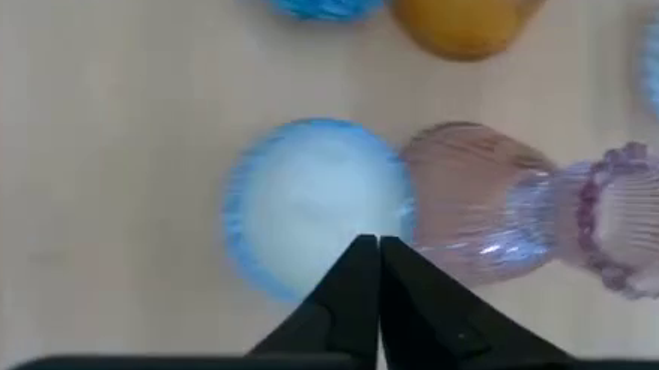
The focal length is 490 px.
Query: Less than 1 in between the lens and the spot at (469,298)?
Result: no
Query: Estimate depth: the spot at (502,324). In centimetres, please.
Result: 6.8
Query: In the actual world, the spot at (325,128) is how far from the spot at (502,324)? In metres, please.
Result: 0.101
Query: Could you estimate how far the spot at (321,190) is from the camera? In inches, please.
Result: 6.2
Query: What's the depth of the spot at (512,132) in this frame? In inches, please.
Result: 8.3
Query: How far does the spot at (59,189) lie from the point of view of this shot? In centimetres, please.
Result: 29.5
